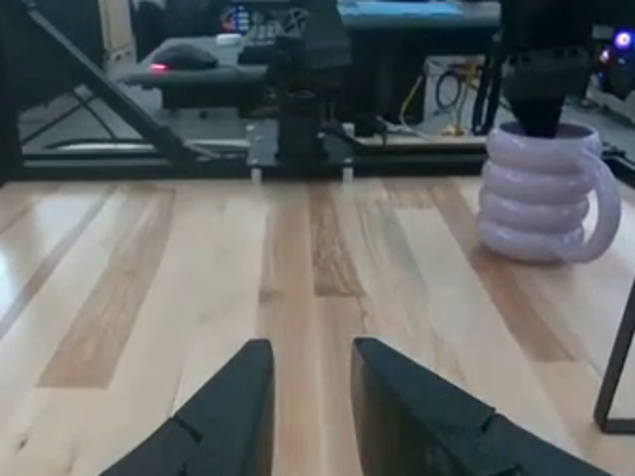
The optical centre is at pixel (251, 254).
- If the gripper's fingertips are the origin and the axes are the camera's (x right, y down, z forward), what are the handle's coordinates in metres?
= (0.240, -0.021, 0.355)
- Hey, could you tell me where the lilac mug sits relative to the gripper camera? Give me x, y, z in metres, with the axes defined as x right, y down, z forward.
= (0.223, -0.062, 0.471)
